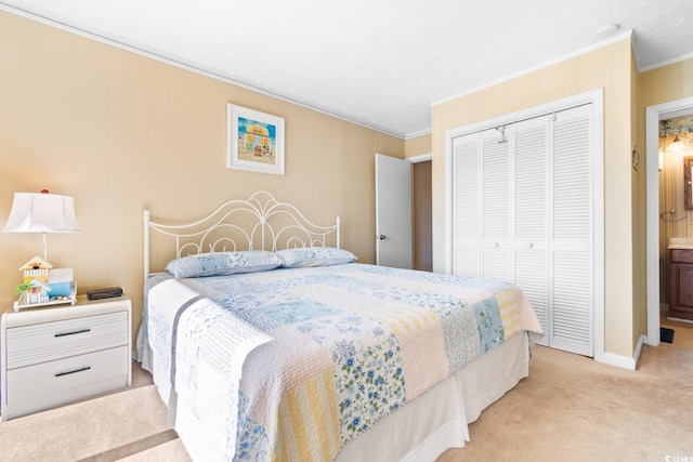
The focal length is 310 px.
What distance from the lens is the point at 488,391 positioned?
6.15 feet

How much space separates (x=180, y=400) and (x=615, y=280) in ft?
10.3

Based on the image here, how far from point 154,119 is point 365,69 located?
6.29ft

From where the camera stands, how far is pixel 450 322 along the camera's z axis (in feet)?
5.02

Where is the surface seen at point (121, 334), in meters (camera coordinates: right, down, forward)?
(-1.50, 0.69, 2.08)

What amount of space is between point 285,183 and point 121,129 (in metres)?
1.52

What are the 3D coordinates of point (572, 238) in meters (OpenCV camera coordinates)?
(1.96, 0.07, 2.71)

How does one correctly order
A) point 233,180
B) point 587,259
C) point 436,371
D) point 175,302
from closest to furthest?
point 436,371 → point 175,302 → point 587,259 → point 233,180

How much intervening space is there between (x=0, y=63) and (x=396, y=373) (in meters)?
3.10

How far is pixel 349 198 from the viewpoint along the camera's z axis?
418 centimetres

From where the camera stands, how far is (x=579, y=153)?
8.79ft

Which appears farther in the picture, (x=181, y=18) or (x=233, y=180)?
(x=233, y=180)

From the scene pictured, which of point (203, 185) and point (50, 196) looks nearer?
point (50, 196)

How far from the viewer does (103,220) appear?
240 centimetres

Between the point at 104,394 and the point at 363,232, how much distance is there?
10.3 feet

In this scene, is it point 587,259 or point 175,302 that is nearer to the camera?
point 175,302

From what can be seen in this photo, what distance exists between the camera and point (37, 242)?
2158 mm

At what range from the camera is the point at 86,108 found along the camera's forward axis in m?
2.34

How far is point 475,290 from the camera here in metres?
1.91

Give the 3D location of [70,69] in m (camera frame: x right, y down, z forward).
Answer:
(-2.02, -1.18, 2.29)

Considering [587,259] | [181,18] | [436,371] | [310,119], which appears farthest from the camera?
[310,119]

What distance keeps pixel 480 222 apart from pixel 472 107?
1.26 m

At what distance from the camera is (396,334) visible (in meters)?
1.28
